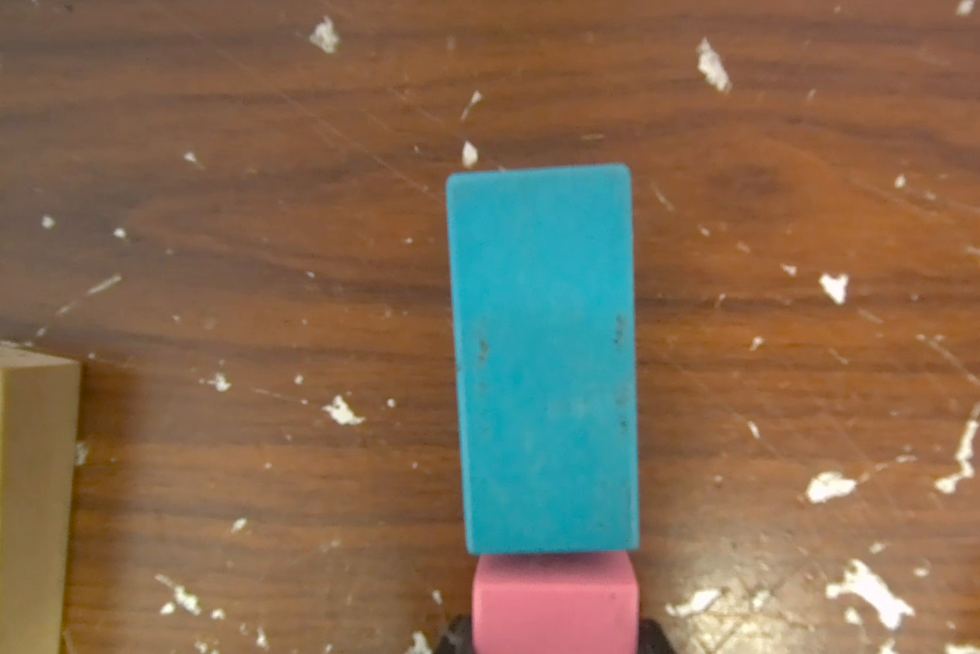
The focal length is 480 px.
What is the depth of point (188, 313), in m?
0.090
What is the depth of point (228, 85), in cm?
8.6
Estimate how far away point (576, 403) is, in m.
0.073
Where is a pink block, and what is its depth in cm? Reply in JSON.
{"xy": [553, 607], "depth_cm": 7.7}
